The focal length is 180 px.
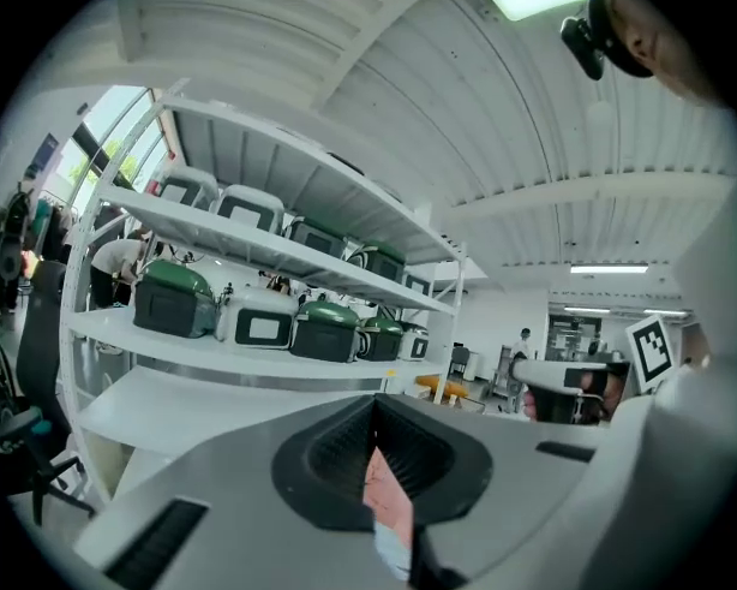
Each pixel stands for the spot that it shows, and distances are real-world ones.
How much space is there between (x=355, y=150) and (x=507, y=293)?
4.622m

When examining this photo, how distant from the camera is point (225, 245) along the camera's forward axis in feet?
2.492

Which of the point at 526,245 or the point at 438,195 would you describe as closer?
the point at 438,195

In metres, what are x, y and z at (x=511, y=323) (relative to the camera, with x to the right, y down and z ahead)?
(3.510, 0.683, 3.713)

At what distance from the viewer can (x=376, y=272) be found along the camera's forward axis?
37.17 inches

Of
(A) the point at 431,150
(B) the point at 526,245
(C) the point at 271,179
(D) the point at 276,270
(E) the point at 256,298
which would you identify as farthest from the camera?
(B) the point at 526,245

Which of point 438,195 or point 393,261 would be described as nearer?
point 393,261

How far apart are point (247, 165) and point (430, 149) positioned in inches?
62.18

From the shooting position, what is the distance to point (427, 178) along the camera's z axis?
1.814 m

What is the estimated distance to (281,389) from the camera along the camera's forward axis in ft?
3.675

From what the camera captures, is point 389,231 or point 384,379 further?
point 384,379

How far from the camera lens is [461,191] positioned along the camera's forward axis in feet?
6.077

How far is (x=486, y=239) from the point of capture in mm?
2599

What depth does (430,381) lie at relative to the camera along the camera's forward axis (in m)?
1.609

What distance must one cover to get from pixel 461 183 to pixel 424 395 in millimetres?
2257

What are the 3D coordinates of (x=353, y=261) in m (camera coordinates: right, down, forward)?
(-0.083, -0.187, 0.992)

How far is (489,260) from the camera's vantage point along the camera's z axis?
9.927ft

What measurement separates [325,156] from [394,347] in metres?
1.047

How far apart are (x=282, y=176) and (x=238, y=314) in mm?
728

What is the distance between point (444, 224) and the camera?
2226 millimetres

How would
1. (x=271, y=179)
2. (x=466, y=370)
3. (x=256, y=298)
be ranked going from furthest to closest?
(x=466, y=370)
(x=271, y=179)
(x=256, y=298)

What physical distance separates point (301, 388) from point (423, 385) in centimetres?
112.8

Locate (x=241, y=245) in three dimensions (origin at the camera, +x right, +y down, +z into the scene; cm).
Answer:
(-57.0, -22.6, 71.0)
